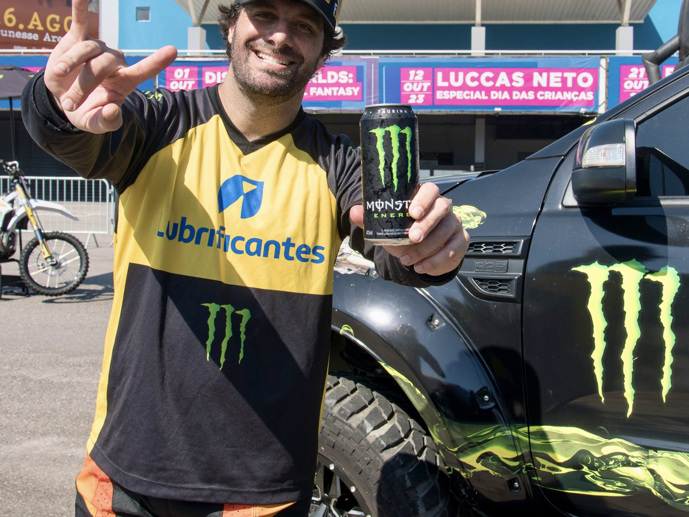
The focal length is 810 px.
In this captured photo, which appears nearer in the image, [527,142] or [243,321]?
[243,321]

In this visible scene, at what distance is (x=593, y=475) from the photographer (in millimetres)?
2149

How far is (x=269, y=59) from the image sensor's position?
5.69 ft

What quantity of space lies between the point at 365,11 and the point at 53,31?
42.9 ft

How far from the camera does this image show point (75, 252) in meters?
8.77

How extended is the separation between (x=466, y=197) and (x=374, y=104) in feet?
3.37

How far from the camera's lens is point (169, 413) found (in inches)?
67.9

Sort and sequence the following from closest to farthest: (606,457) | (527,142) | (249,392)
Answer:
(249,392), (606,457), (527,142)

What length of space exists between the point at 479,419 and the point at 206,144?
1.09 metres

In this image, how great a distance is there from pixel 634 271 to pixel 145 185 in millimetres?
1217

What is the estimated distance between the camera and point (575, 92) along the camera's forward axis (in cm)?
1841

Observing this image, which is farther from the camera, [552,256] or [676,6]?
[676,6]

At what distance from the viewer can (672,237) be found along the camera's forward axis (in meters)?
2.02

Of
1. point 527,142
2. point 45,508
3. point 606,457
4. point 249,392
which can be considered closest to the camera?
point 249,392

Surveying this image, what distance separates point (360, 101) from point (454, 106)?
232cm

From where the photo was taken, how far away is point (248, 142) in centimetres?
182

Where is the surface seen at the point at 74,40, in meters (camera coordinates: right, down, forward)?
(-0.52, -0.42, 1.55)

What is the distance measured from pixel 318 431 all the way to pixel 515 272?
0.73 metres

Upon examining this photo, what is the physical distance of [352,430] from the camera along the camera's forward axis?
2.37 metres

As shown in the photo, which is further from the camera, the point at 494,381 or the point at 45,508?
the point at 45,508

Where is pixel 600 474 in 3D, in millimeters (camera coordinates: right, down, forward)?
(665, 556, 2138)

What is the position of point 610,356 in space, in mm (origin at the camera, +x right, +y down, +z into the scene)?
(679, 246, 2073)

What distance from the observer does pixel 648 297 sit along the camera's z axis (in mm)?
2024
